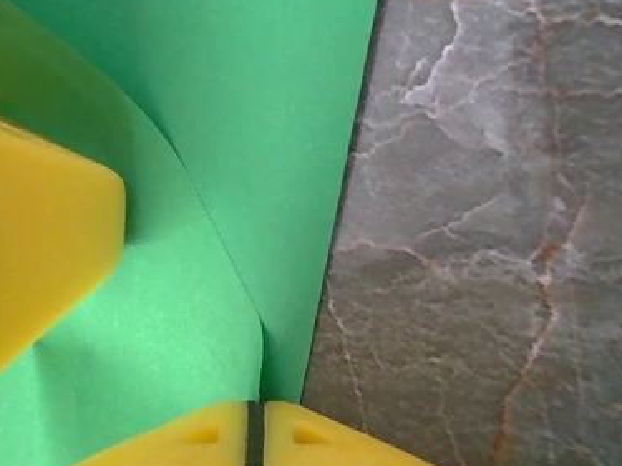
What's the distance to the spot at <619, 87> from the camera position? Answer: roughly 6.9 centimetres
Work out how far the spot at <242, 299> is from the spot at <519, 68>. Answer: roughly 4.7 centimetres
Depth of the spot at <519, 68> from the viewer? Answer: roughly 7.2 centimetres
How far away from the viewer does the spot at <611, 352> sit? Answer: roughly 7.6 centimetres
